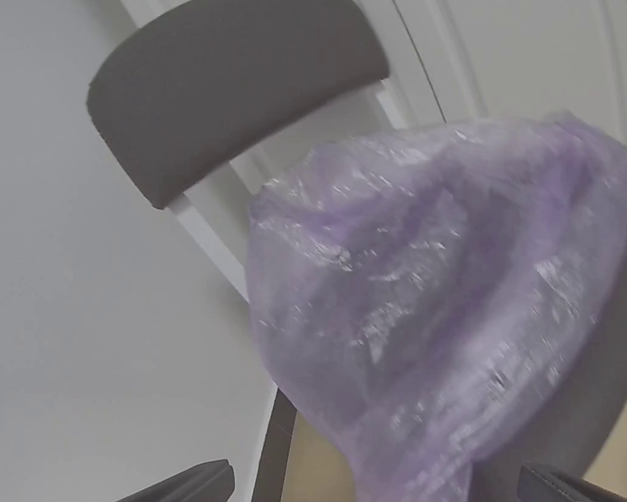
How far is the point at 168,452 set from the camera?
479 mm

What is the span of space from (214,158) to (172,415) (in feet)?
1.509

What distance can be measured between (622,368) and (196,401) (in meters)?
0.670

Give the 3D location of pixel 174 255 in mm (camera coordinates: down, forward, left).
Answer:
(3, 710, 316)

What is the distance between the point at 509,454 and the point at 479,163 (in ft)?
0.819

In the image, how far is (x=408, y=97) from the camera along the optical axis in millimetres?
507

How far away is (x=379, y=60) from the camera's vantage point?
0.442 m

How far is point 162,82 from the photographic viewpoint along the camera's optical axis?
0.329m

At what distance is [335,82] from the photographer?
418 millimetres

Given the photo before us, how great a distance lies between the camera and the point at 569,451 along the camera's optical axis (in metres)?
0.096

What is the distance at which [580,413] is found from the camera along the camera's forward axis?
0.107 meters

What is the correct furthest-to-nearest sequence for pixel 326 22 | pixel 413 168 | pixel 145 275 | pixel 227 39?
pixel 145 275
pixel 326 22
pixel 227 39
pixel 413 168

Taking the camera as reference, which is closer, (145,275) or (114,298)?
(114,298)

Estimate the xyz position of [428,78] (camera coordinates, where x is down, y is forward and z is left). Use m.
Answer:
(-0.295, 0.485, -0.178)

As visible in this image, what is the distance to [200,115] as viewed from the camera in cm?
34.8

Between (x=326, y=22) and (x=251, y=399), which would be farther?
(x=251, y=399)

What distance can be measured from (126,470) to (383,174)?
1.852ft

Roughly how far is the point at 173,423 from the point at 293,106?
0.557 meters

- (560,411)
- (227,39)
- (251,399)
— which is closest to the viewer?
(560,411)

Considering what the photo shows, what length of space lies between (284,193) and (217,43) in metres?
0.231

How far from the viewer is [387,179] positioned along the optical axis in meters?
0.287

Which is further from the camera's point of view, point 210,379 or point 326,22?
point 210,379

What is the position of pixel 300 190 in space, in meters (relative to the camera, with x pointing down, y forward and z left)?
(-0.051, 0.276, 0.012)
